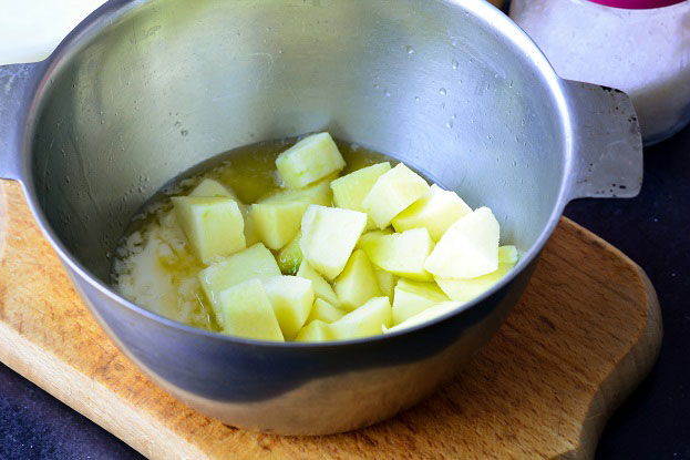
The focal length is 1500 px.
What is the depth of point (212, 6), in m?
0.568
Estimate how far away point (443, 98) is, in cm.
58.6
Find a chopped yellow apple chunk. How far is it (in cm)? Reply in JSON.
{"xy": [236, 273], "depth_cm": 54.5}
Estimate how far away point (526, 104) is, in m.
0.537
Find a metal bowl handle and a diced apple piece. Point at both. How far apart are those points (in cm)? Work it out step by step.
Metal bowl handle: at (604, 142), depth ≈ 48.2 cm
Diced apple piece: at (432, 212), depth ≈ 55.4 cm
Offset across the image ≈ 5.5 cm
Depth offset = 55.4 - 48.2 = 7.2 cm
Distance = sqrt(offset across the image^2 + depth offset^2) = sqrt(5.5^2 + 7.2^2) = 9.1 cm
